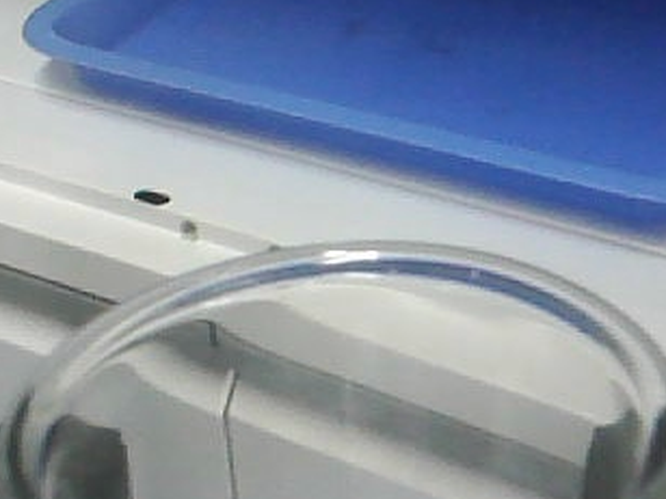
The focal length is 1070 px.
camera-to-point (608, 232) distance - 0.417 m
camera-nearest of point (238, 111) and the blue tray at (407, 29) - Point (238, 111)
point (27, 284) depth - 0.461 m
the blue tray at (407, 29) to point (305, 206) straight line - 0.156 m
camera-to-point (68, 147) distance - 0.472 m
